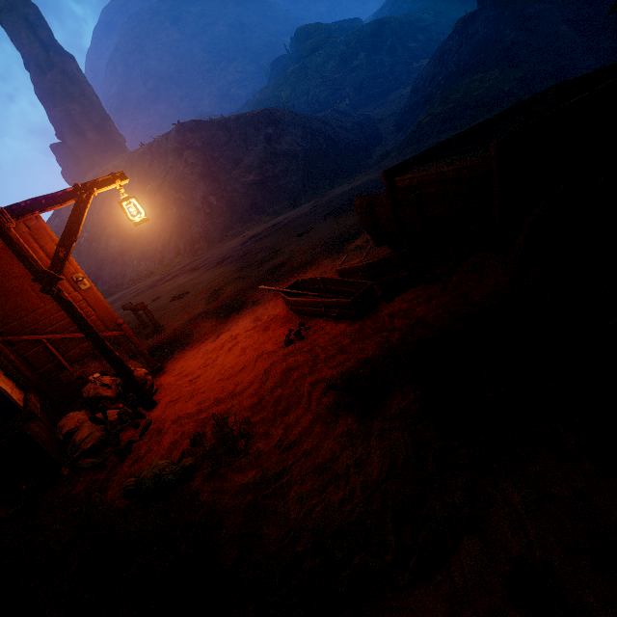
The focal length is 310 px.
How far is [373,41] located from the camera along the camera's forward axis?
53.2 meters

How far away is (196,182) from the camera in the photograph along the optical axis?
104 ft

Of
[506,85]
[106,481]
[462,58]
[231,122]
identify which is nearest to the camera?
[106,481]

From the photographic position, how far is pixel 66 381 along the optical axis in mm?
4824

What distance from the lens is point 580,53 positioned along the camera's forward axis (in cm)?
1850

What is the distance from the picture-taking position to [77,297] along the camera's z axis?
5078 mm

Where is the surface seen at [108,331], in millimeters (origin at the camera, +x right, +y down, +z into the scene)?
(-3480, 394, 5367)

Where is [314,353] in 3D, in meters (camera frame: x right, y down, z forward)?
(0.08, 0.58, 3.98)

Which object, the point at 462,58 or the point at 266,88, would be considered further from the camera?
the point at 266,88

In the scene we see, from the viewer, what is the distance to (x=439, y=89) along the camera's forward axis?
26.4 meters

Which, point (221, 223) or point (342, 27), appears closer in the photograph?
point (221, 223)

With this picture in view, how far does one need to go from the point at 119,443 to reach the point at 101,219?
44182 millimetres

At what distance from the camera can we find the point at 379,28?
53.5 m

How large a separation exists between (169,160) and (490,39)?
3257cm

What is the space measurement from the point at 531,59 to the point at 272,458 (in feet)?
94.6

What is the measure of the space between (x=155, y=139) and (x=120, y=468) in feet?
156

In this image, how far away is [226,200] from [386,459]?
30.9 metres

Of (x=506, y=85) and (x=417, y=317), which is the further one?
(x=506, y=85)

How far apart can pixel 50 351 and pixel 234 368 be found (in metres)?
2.91

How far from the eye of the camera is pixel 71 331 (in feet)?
16.5

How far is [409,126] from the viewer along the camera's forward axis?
2950 cm

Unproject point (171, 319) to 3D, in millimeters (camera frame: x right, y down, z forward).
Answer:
(-4088, 330, 9180)

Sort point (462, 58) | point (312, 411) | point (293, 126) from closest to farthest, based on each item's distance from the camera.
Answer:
1. point (312, 411)
2. point (462, 58)
3. point (293, 126)
